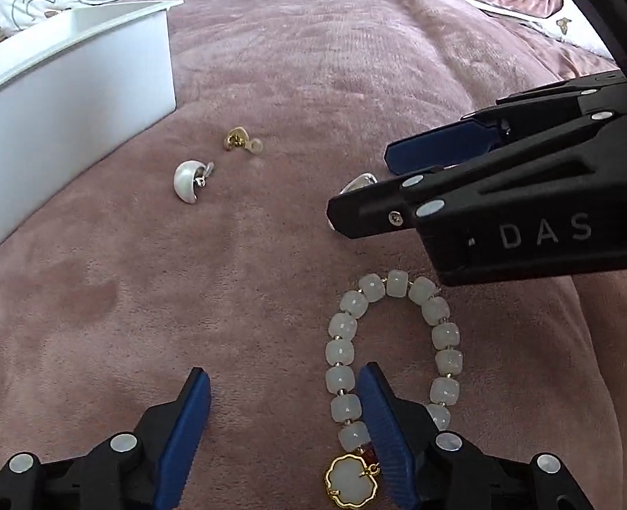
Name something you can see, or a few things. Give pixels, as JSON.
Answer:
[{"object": "milky white bead bracelet", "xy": [393, 343]}]

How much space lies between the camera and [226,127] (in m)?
0.23

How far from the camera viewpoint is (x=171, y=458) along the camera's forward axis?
6.7cm

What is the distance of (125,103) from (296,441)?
0.773ft

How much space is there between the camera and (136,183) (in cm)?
18.8

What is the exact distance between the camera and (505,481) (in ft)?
0.20

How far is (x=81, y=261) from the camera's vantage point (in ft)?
0.50

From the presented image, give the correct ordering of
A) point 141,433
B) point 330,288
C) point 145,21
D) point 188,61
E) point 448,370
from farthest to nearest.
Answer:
point 188,61 → point 145,21 → point 330,288 → point 448,370 → point 141,433

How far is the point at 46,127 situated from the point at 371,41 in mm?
309

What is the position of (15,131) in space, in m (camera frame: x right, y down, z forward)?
(-0.165, -0.076, 0.142)

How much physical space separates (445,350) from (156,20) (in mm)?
261

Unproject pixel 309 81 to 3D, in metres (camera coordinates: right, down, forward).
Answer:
(-0.001, -0.139, 0.263)

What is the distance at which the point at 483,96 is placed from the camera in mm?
267

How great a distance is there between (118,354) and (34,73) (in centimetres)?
16.2

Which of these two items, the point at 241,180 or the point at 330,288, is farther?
the point at 241,180

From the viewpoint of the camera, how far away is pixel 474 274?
0.08 m

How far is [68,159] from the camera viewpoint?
189 millimetres

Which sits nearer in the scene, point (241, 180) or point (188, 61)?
point (241, 180)
